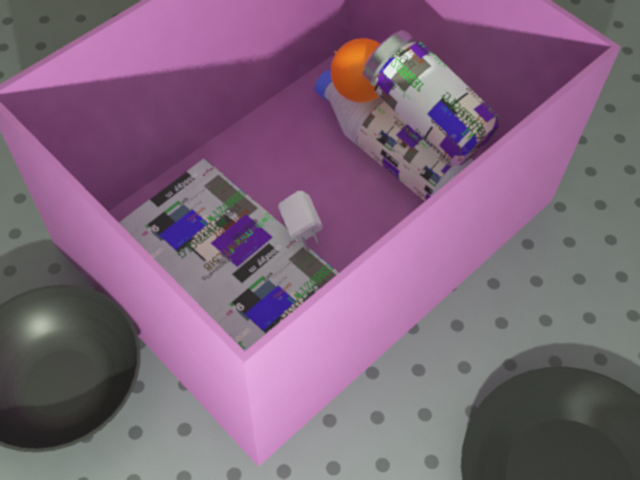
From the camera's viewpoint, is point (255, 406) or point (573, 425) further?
point (573, 425)

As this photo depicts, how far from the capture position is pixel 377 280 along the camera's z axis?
61.9 centimetres

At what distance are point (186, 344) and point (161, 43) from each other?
0.27 metres

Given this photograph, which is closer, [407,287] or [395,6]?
[407,287]

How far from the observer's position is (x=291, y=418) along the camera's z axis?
69.5 cm

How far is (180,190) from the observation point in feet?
2.74

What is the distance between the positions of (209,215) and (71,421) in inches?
8.98

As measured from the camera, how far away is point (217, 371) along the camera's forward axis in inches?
23.95

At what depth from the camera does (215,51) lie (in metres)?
0.80

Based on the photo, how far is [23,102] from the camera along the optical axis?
0.67 metres

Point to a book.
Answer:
[227, 253]

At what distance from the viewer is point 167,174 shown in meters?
0.87

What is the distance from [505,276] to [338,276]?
1.002 feet

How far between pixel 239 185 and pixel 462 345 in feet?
0.91

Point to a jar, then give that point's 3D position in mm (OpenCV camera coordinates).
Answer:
(430, 98), at (96, -123, 738)

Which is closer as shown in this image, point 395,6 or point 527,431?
point 527,431

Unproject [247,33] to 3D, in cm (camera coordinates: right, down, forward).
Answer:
(-7.0, -20.0, 82.1)

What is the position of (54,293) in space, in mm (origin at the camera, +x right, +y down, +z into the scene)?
(-237, 48, 757)

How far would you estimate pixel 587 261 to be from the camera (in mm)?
831
